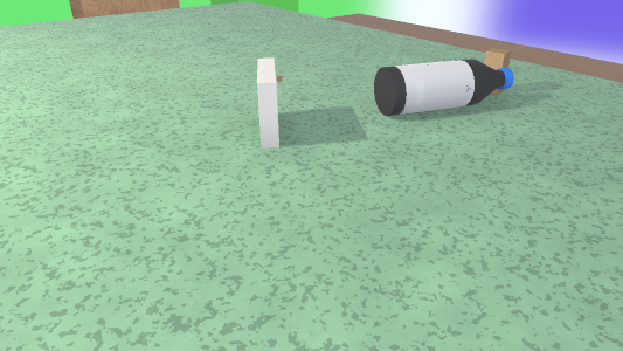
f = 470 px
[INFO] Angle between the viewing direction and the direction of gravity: 61 deg
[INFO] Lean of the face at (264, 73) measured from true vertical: 90 deg
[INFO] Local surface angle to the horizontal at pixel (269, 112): 90 deg
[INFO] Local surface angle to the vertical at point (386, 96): 0 deg
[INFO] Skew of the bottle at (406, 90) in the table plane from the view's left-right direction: 18 deg
